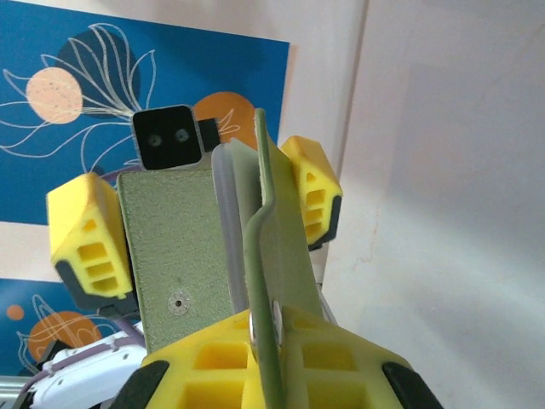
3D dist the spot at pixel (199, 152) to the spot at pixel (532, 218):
23.2 cm.
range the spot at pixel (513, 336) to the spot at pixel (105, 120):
68.3 cm.
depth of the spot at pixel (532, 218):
22.6 cm.
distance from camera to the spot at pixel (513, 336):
23.1 cm.
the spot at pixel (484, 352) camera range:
25.5 cm.
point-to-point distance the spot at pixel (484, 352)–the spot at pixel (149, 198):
27.0 cm.
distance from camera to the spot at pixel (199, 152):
22.8 cm.
